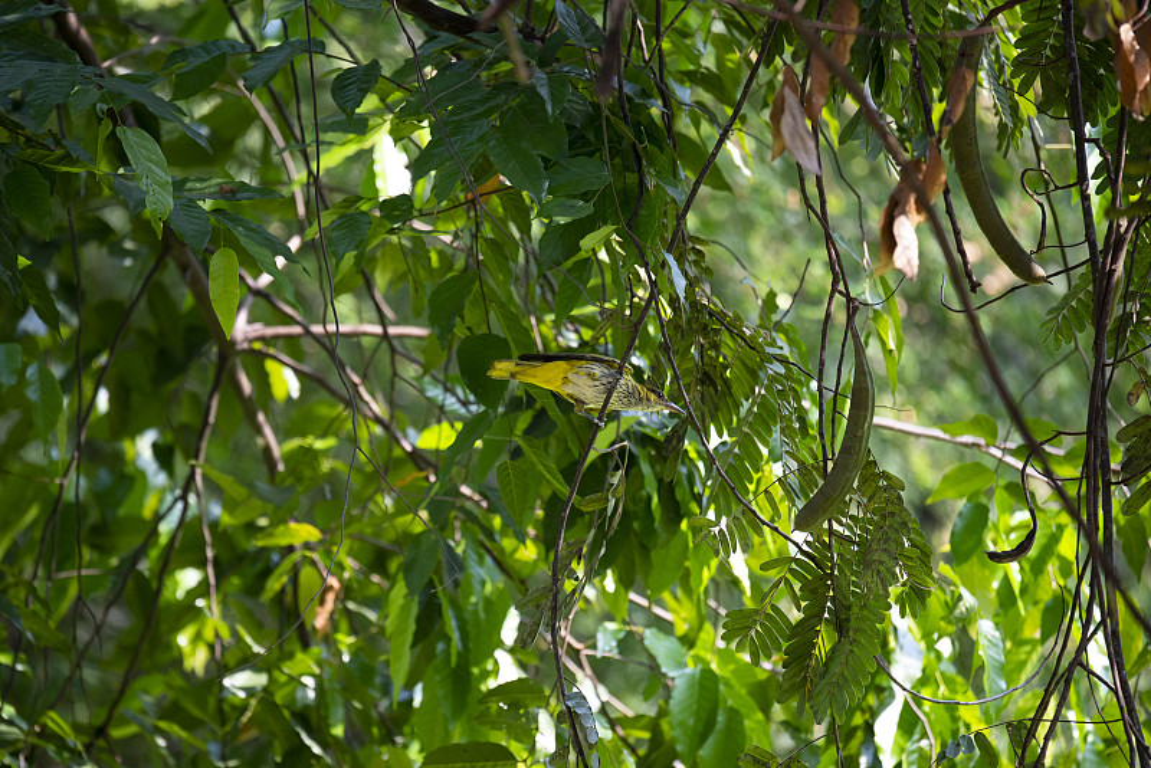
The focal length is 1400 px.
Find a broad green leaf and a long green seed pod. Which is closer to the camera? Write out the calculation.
Broad green leaf: at (154, 105), depth ≈ 160.3 cm
Long green seed pod: at (983, 193), depth ≈ 139.8 cm
Comparison: 139.8 < 160.3
Closer: long green seed pod
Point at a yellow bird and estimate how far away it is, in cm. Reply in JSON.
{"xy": [583, 381], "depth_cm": 151.7}
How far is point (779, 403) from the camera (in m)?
1.645
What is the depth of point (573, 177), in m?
1.589
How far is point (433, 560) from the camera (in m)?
2.090
